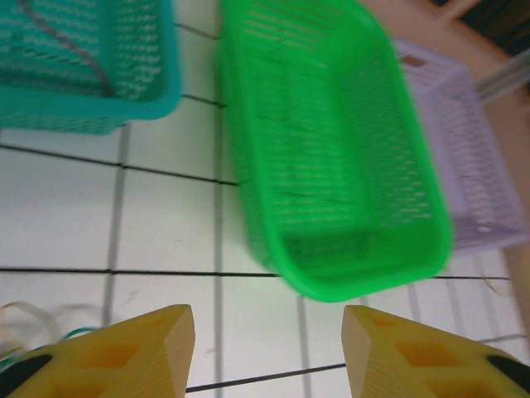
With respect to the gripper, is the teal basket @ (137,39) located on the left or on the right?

left

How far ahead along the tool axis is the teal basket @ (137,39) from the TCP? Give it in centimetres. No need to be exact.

25

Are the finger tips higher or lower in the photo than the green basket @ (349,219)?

Lower

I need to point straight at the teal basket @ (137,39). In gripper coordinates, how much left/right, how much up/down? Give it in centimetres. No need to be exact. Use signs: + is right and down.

(-12, -7)

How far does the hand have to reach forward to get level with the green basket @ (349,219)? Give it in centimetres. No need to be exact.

32

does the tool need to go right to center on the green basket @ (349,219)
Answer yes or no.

Yes

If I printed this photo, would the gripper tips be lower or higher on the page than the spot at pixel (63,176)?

Lower

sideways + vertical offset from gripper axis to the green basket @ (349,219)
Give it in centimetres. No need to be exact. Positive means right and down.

(11, 15)

